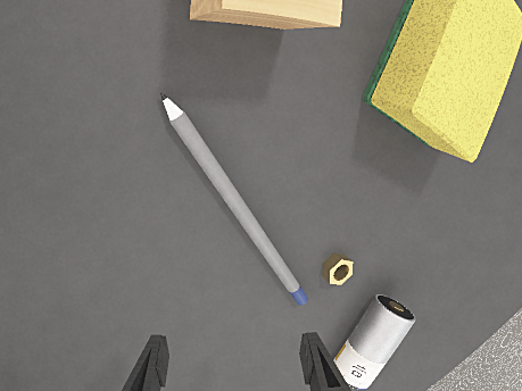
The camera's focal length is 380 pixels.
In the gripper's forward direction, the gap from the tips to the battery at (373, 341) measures 6.8 cm.
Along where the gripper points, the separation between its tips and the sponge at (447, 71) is 6.3 cm.
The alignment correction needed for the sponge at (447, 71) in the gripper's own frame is 9.8 cm right and 9.0 cm up.
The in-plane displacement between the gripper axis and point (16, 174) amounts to 8.8 cm left and 5.2 cm up.
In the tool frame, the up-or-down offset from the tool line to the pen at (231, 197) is 3.0 cm up.
